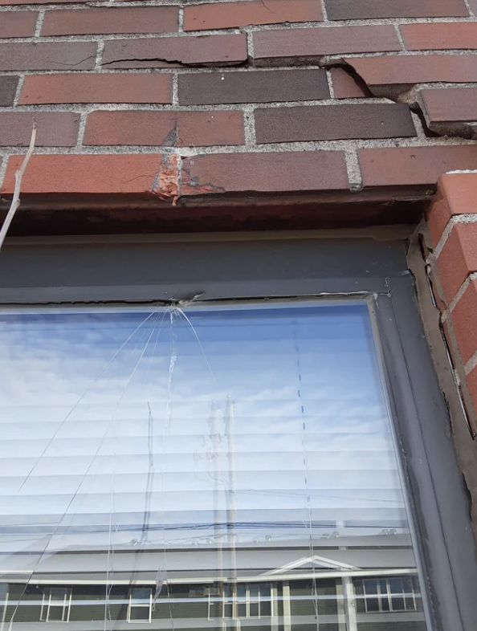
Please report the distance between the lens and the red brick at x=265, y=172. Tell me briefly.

I'd say 99.5 cm.

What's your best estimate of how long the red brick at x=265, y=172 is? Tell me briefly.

19.2 cm or so.

